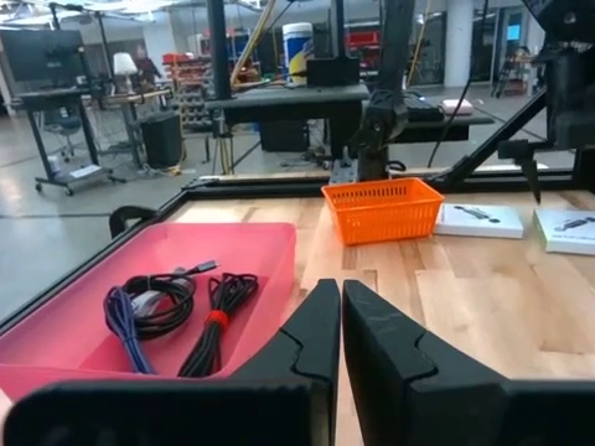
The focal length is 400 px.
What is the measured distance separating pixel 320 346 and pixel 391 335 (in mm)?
14

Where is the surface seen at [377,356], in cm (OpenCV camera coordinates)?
(1.4, 2.4, 7.1)

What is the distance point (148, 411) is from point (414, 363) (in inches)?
1.64

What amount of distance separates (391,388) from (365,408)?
0.018 m

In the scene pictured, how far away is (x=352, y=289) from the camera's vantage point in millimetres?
98

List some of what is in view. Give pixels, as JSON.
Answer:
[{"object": "black coiled cable", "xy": [203, 351]}]

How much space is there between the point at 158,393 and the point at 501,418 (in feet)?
0.101

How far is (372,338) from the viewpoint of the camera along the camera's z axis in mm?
73

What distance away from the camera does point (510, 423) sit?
0.116 feet

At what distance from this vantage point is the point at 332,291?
9.6 cm

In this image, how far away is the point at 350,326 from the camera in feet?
0.287

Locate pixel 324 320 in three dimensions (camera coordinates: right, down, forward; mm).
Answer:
(5, 19, 79)

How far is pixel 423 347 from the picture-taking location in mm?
67

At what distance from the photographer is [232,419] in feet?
0.115

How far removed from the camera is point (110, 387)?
1.37 inches
